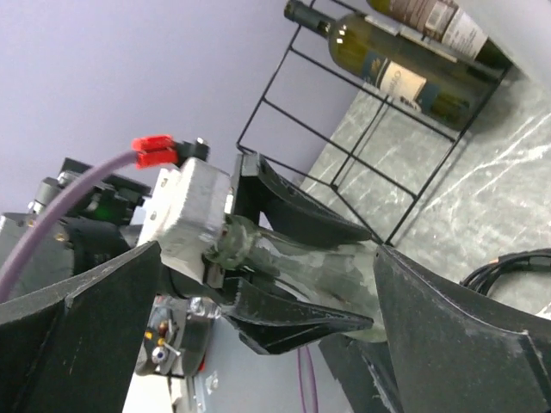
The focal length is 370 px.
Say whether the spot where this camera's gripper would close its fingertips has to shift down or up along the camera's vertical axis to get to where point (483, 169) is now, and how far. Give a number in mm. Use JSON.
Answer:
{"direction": "up", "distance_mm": 64}

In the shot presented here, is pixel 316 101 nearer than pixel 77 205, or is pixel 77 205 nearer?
pixel 77 205

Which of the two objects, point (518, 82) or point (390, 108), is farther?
point (390, 108)

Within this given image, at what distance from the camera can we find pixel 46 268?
0.660 feet

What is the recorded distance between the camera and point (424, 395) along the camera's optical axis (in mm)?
95

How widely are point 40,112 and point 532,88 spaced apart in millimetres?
734

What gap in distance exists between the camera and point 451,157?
494 millimetres

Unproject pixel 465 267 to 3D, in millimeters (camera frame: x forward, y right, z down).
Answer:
(427, 219, 70)

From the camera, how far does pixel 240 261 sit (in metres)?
0.227

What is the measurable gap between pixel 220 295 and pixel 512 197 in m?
0.355

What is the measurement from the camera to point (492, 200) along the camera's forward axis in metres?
0.424

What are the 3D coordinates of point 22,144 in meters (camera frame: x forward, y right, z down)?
(0.656, -0.445, -0.108)

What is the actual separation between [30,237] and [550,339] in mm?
205

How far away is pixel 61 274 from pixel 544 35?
0.264m

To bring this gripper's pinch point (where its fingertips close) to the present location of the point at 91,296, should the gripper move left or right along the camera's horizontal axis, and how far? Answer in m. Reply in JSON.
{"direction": "left", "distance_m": 0.043}

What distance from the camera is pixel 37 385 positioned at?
75 millimetres

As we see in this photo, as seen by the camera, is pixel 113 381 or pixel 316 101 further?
pixel 316 101

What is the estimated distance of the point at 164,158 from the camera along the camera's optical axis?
193 millimetres

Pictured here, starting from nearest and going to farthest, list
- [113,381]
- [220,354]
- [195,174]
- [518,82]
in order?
[113,381]
[195,174]
[518,82]
[220,354]

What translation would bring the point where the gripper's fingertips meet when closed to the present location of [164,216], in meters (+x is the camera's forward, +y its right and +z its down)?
(0.031, -0.050, -0.013)

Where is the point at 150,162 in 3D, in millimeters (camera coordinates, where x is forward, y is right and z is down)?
(192, -64, -23)

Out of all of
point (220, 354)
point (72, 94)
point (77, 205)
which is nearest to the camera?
point (77, 205)

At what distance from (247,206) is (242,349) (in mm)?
595

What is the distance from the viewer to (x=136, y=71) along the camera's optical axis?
63.7cm

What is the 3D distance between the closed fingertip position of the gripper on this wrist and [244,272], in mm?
91

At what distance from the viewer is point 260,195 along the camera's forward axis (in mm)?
275
